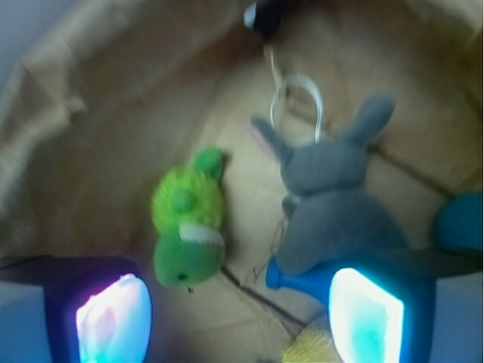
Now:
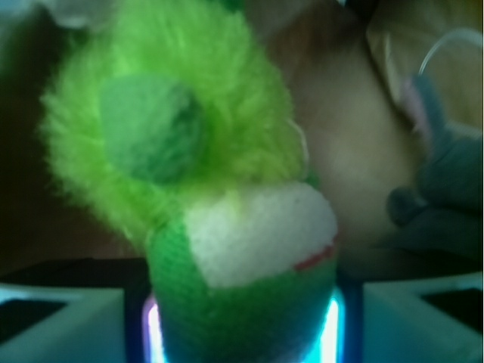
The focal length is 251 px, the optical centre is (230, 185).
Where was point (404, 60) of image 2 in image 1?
[297, 70]
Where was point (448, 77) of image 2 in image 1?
[331, 82]
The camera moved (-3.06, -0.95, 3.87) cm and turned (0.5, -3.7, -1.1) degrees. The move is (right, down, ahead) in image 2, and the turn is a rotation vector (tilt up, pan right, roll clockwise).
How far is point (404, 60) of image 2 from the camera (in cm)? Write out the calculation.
Same point in image 1: (297, 70)
Lens distortion: too large to triangulate
Estimated depth: about 11.2 cm
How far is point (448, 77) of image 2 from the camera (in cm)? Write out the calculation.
Same point in image 1: (331, 82)
Lens distortion: too large to triangulate
Estimated depth: about 10.6 cm
